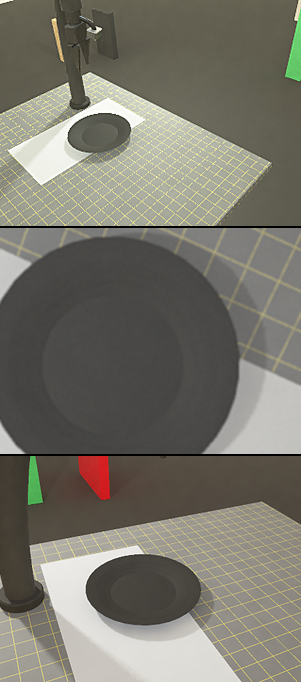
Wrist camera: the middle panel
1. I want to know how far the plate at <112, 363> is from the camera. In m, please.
0.407
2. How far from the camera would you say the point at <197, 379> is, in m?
0.407
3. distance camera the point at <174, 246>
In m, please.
0.407
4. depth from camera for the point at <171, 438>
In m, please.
0.408
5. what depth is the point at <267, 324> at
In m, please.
0.416
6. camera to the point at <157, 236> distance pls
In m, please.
0.405
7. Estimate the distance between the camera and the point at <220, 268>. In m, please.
0.410
